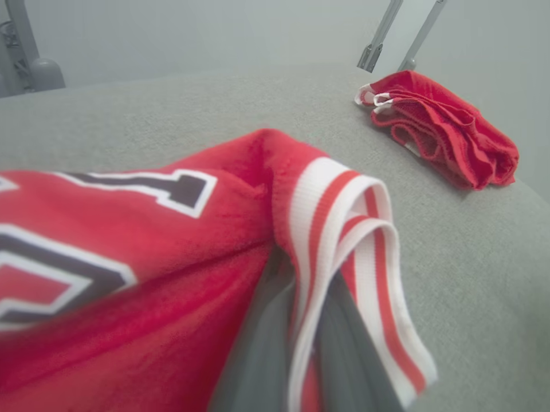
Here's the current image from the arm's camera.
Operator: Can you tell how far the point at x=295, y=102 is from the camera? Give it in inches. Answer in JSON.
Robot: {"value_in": 13.1}
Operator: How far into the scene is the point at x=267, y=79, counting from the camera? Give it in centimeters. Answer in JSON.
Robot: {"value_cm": 35.9}
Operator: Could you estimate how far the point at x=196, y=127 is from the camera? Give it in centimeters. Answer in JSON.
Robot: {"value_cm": 24.8}
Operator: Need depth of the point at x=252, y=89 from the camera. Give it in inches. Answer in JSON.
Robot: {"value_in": 12.9}
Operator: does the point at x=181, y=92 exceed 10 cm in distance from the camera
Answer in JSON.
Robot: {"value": true}
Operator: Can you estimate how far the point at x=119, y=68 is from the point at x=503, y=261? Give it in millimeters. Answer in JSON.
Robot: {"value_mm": 658}
